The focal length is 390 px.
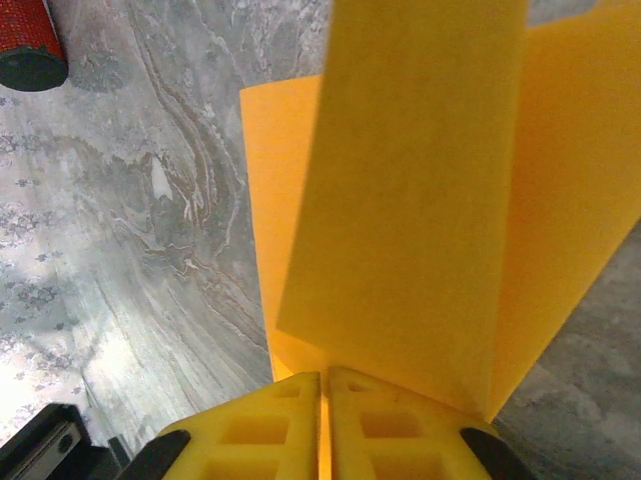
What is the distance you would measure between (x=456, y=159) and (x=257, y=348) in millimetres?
94

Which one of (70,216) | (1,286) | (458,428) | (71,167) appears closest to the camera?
(458,428)

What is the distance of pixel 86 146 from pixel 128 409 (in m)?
0.248

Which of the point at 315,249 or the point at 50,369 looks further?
the point at 50,369

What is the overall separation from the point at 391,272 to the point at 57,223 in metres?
0.505

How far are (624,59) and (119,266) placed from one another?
271mm

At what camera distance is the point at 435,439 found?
61 mm

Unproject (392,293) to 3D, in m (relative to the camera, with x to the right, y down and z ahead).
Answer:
(0.013, 0.009, 0.070)

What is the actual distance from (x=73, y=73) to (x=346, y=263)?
0.244 meters

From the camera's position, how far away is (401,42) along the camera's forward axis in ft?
0.195

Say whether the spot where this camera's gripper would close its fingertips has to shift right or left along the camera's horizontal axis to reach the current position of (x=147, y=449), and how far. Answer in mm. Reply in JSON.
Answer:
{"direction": "left", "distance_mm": 28}

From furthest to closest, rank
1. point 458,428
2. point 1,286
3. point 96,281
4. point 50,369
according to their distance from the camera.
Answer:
point 50,369
point 1,286
point 96,281
point 458,428

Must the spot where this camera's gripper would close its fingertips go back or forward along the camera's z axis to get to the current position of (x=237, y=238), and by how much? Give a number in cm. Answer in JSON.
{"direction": "forward", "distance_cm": 2.7}

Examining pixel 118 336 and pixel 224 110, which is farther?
pixel 118 336

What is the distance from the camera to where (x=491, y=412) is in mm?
65

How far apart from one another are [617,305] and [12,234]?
28.64 inches

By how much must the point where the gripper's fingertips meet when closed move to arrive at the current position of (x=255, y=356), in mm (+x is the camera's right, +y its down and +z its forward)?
(-23, 3, 36)

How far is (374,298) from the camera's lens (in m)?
0.073

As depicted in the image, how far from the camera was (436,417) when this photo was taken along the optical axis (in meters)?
0.067

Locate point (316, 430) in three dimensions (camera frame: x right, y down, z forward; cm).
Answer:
(-0.1, 3.3, 6.7)

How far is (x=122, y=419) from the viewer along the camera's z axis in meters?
0.407

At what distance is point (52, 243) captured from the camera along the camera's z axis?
1.798ft

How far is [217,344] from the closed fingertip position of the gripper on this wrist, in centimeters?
7.3

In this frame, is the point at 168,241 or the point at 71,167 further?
the point at 71,167

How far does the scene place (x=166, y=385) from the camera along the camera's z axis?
0.754 ft

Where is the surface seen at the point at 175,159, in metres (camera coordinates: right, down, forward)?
(-0.054, -0.030, 0.144)

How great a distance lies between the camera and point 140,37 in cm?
14.3
